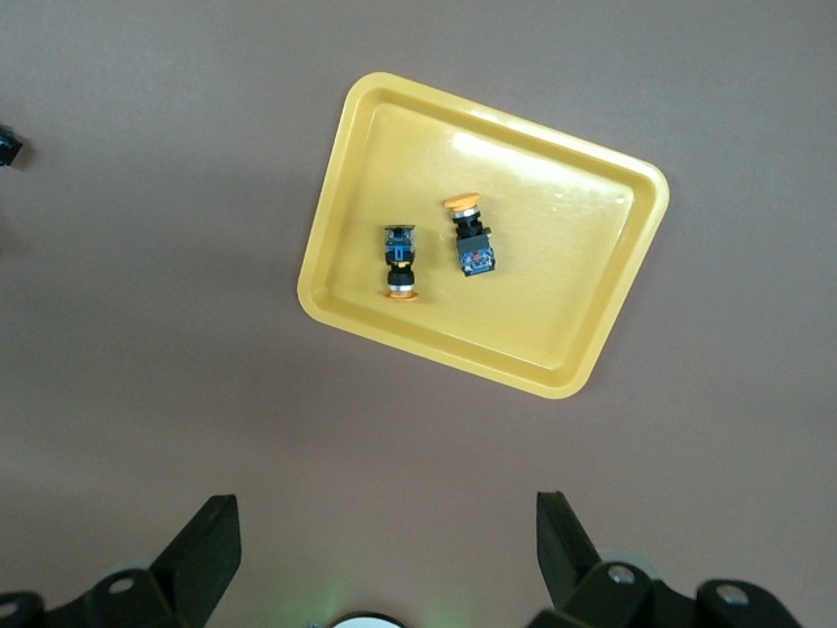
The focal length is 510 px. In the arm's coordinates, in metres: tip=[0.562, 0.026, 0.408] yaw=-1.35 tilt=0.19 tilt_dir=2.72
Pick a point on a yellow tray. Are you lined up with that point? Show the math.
Yellow tray: at (573, 208)
Spot straight below the gripper: (450, 271)
Offset right in the picture ≈ 0.128 m
Offset up in the picture ≈ 0.068 m
Picture right, in the arm's axes = (cos(yaw), sin(yaw)) = (cos(-1.35), sin(-1.35)) = (0.219, -0.976)
Picture up, in the arm's axes = (-sin(yaw), cos(yaw)) = (0.976, 0.219)
Move = offset right · picture right + offset up · picture up = 0.128 · (0.219, -0.976) + 0.068 · (0.976, 0.219) = (0.094, -0.110) m
Target = tip + move = (0.562, 0.026) + (0.094, -0.110) = (0.656, -0.084) m
Length of the move = √(0.094² + (-0.110)²) = 0.145 m
Lined up (within 0.02 m)? 0.145 ≥ 0.02, so no
